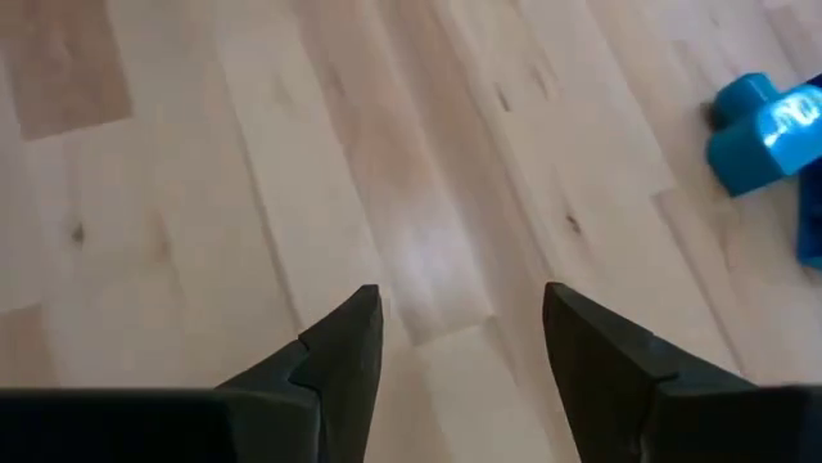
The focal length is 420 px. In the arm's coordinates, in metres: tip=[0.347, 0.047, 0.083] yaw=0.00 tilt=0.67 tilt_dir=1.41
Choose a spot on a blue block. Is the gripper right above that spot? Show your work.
Blue block: at (769, 129)
Spot straight below the gripper: (416, 330)
Error right in the picture ≈ 0.181 m
Error up in the picture ≈ 0.102 m
Picture right, in the arm's axes = (cos(yaw), sin(yaw)) = (cos(0.00), sin(0.00)) = (1.000, 0.000)
Picture up, in the arm's axes = (-sin(yaw), cos(yaw)) = (0.000, 1.000)
Move = error right × picture right + error up × picture up = 0.181 × (1.000, 0.000) + 0.102 × (0.000, 1.000) = (0.181, 0.102) m
New position = tip + move = (0.347, 0.047) + (0.181, 0.102) = (0.528, 0.149) m
Distance to move = √(0.181² + 0.102²) = 0.208 m
Lined up (within 0.02 m)? 0.208 ≥ 0.02, so no
